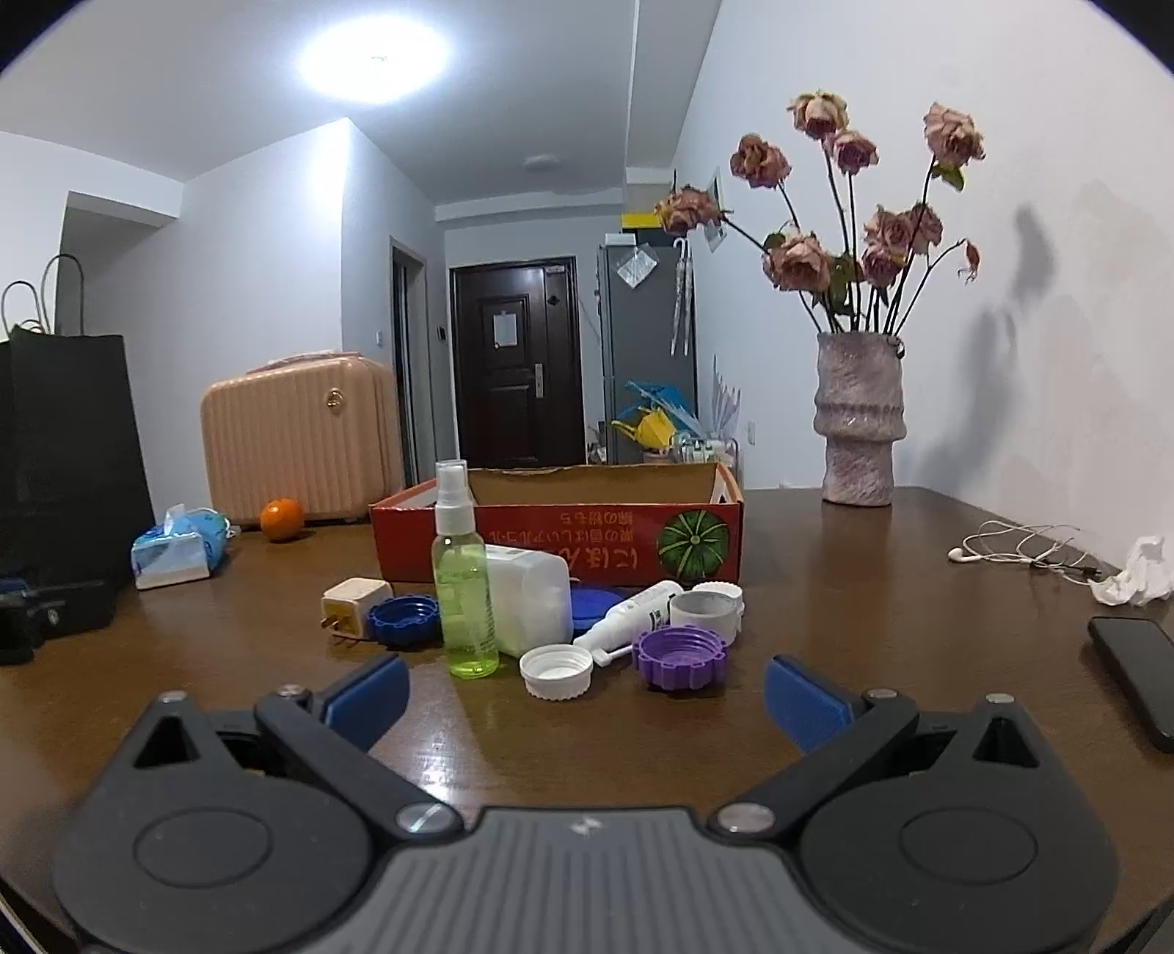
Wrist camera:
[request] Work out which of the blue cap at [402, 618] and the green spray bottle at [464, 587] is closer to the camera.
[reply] the green spray bottle
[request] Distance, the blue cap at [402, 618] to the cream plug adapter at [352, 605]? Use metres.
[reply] about 0.039 metres
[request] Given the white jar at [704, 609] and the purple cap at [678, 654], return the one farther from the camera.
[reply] the white jar
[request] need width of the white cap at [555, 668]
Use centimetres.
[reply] about 3.9 centimetres
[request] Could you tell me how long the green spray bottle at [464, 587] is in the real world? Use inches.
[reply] about 5.2 inches
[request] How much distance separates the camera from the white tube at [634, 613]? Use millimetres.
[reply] about 346 millimetres
